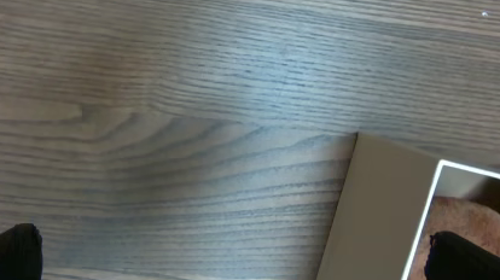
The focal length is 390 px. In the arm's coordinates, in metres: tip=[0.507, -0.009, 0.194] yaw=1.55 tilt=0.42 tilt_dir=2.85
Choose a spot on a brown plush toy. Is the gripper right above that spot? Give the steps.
Brown plush toy: pixel (458, 215)
Going straight down, the gripper lands at: (205, 136)
Error right in the image ≈ 0.153 m
Error up in the image ≈ -0.041 m
Image right, in the arm's axes = (cos(yaw), sin(yaw)) = (cos(1.55), sin(1.55)) = (0.021, 1.000)
Image up, in the arm's axes = (-sin(yaw), cos(yaw)) = (-1.000, 0.021)
Move = error right × image right + error up × image up = 0.153 × (0.021, 1.000) + (-0.041) × (-1.000, 0.021) = (0.044, 0.152) m
New position = tip + move = (0.507, -0.009) + (0.044, 0.152) = (0.551, 0.143) m
Length of the move = √(0.044² + 0.152²) = 0.158 m
Lined up (within 0.02 m)? 0.158 ≥ 0.02, so no
